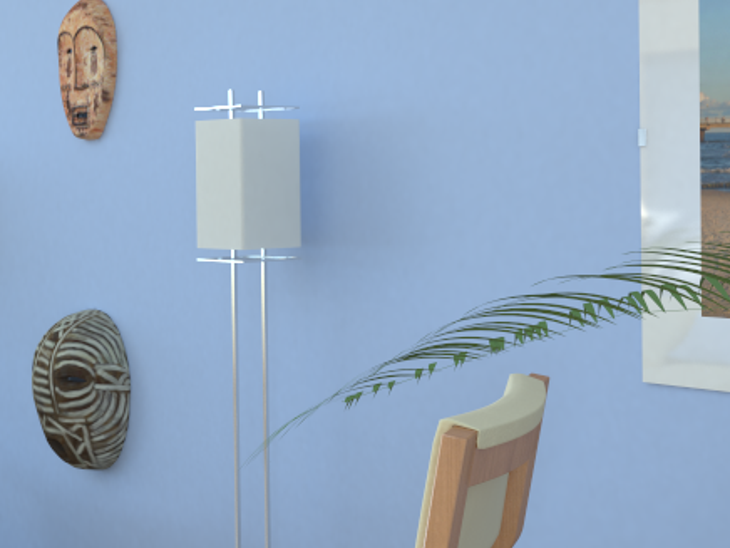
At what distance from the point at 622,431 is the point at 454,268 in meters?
0.54

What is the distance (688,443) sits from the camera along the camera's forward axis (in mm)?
2823

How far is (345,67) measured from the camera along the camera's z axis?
11.3 ft

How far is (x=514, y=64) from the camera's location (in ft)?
10.1

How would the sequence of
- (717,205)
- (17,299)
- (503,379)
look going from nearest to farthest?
(717,205) < (503,379) < (17,299)

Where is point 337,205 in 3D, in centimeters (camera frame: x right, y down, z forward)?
(-7, -16, 351)

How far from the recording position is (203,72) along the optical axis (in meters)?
3.86

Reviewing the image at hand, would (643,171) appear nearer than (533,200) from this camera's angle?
Yes

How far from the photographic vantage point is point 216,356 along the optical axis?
12.7 feet

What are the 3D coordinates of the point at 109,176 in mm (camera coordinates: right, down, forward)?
(-729, -277, 4205)

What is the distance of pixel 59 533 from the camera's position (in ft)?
14.8

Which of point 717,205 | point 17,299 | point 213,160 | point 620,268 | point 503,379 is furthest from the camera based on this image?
point 17,299

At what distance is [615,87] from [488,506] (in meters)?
0.98

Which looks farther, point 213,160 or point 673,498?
point 213,160

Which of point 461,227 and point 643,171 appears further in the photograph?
point 461,227

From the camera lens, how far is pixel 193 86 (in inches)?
153

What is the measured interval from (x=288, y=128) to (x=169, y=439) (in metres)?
1.06

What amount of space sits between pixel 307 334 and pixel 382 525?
0.49m

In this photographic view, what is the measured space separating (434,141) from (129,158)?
1187 millimetres

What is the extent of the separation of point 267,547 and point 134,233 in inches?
40.5

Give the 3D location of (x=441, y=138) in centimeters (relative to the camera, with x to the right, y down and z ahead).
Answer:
(17, -30, 325)

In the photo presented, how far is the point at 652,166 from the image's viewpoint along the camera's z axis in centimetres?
284

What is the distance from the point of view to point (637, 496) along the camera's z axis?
9.57ft
